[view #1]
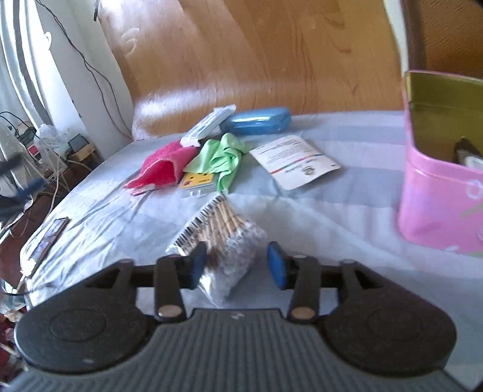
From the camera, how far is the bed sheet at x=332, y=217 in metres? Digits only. 0.173
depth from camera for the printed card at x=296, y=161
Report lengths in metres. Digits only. 0.243
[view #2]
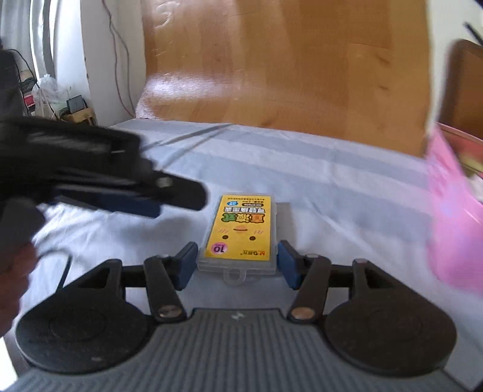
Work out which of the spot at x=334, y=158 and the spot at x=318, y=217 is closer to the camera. spot at x=318, y=217
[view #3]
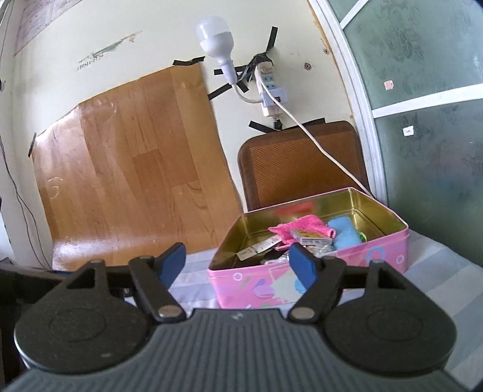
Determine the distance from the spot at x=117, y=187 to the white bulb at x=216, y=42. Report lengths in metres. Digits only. 0.422
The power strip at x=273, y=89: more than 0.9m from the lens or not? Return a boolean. false
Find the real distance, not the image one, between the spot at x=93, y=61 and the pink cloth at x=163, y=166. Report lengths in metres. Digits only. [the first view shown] 0.705
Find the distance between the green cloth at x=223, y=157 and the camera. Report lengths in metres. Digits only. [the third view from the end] 0.263
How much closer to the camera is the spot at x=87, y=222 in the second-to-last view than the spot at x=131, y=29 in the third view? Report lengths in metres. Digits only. 0.292
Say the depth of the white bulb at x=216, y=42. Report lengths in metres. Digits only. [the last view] 0.362
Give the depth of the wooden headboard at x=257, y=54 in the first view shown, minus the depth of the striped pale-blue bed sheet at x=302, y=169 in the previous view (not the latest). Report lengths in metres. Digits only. 0.097
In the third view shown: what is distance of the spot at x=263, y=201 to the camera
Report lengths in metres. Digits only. 0.503
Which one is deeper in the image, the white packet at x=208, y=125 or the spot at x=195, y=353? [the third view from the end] white packet at x=208, y=125
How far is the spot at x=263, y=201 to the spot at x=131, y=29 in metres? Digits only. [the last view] 0.657
